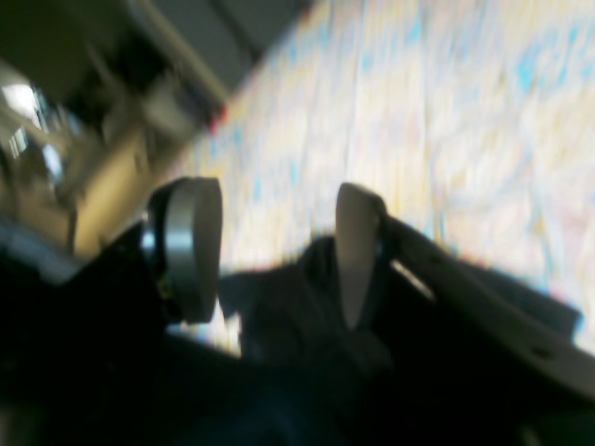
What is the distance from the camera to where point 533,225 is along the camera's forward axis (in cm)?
27.1

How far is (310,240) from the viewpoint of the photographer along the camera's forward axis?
15.56 inches

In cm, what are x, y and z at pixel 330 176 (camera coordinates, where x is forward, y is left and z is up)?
(44.1, -4.1, 5.9)

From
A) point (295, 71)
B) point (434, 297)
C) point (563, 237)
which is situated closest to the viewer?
point (434, 297)

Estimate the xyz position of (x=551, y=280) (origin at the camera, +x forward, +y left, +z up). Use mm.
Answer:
(246, -174, -40)

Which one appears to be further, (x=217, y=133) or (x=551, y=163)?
(x=217, y=133)

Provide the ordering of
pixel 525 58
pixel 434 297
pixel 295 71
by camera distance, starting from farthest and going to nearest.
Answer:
pixel 295 71 > pixel 525 58 > pixel 434 297

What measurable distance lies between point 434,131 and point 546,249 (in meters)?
0.172

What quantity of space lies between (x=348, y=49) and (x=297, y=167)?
0.820 ft

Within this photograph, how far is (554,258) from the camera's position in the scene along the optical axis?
25.1 cm

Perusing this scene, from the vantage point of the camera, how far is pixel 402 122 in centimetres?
41.5

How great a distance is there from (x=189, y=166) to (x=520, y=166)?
24.75 inches

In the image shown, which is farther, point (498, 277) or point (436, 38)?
point (436, 38)

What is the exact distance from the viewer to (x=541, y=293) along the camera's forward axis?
24.1cm

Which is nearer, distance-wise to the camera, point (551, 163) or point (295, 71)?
point (551, 163)

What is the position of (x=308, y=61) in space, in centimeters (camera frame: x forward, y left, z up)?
(65.9, -2.1, 31.2)

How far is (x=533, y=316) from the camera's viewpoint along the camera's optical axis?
0.236 meters

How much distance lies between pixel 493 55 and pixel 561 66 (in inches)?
2.98

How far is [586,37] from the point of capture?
329 millimetres

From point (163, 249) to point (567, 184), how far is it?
0.308 meters

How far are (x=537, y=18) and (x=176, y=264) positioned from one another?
47.0cm

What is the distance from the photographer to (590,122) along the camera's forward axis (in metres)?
0.286

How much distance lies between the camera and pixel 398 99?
442 mm
